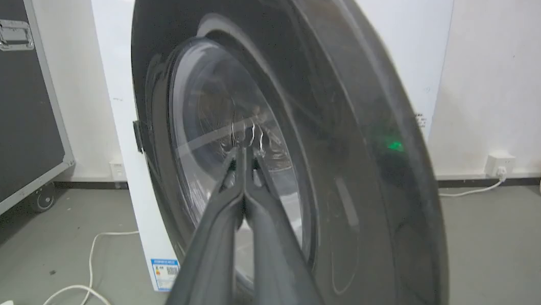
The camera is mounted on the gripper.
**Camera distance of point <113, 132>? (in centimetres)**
103.4 centimetres.

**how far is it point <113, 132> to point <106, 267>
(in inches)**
22.2 inches.

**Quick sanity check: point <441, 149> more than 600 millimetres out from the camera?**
Yep.

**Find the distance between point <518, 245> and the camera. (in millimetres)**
824 millimetres.

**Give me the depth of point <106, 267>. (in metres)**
0.735 metres.

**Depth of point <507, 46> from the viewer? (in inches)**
35.9 inches.

